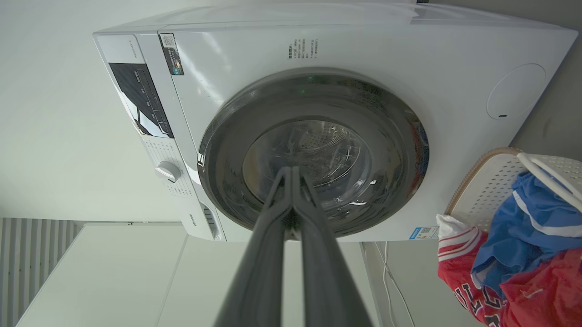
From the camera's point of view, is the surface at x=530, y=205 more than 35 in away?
No.
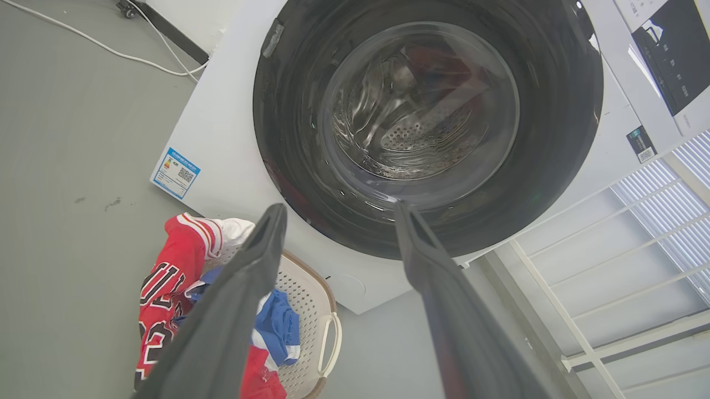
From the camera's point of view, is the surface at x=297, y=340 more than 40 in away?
No.
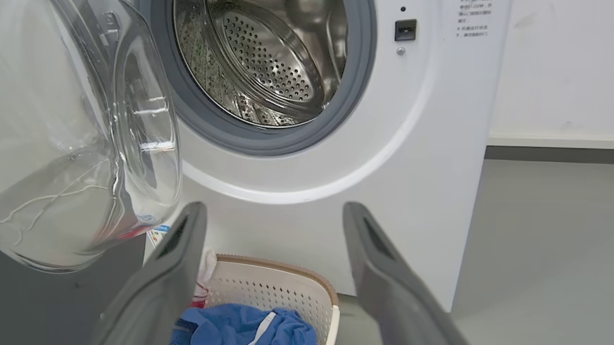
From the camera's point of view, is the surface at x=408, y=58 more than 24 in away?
No.
